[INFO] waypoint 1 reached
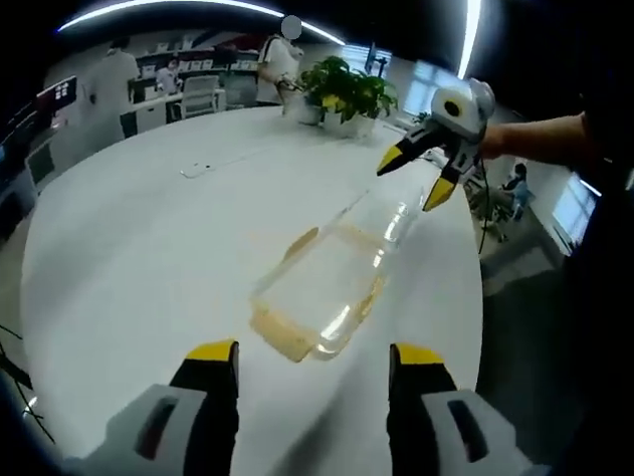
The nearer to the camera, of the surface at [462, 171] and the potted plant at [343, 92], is the surface at [462, 171].
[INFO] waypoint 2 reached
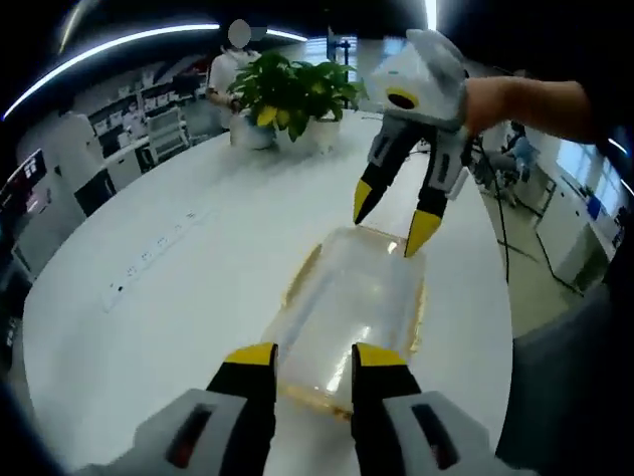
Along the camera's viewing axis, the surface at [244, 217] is 37.3 cm out.
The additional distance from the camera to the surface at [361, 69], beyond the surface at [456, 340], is 382.5 cm.
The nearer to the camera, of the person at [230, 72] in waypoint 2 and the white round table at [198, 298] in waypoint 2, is the white round table.
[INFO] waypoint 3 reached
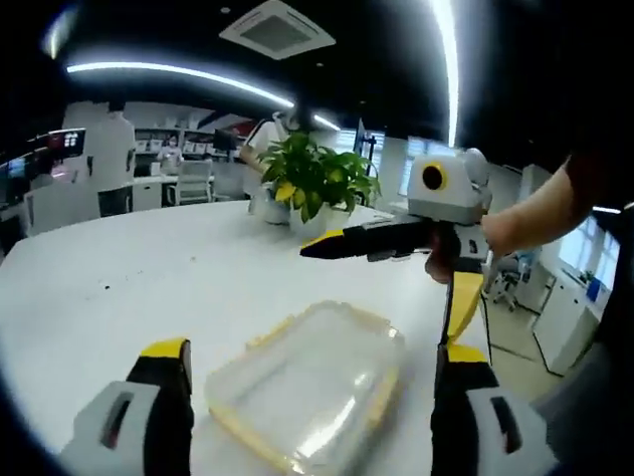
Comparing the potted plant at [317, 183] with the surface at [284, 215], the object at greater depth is the surface at [284, 215].
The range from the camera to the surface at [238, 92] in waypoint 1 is 230.5 cm.
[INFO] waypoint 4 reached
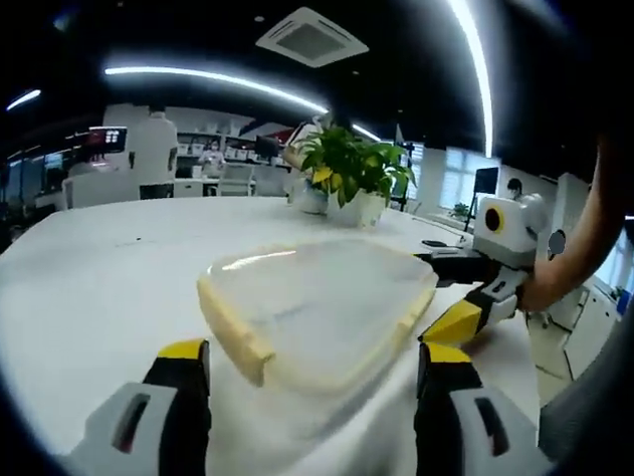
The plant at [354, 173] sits 58.5 cm from the camera.
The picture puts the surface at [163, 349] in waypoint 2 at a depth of 18.1 cm.
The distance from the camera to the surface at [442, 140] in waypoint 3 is 460.3 cm.
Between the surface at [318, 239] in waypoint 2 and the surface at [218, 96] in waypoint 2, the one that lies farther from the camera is the surface at [218, 96] in waypoint 2.
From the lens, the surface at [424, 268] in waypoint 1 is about 29.6 cm away.
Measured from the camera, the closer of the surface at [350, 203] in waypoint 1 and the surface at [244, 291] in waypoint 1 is the surface at [244, 291] in waypoint 1.
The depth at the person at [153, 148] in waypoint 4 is 154.5 cm.
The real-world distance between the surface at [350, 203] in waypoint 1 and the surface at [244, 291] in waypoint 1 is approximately 25.4 cm.
